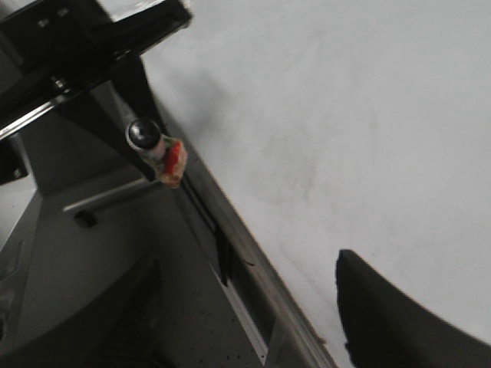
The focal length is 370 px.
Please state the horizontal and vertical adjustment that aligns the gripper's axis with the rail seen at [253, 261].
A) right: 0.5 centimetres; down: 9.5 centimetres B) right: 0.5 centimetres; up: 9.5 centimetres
A

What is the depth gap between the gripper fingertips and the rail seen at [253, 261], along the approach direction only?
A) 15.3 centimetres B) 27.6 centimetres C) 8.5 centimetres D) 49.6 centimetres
A

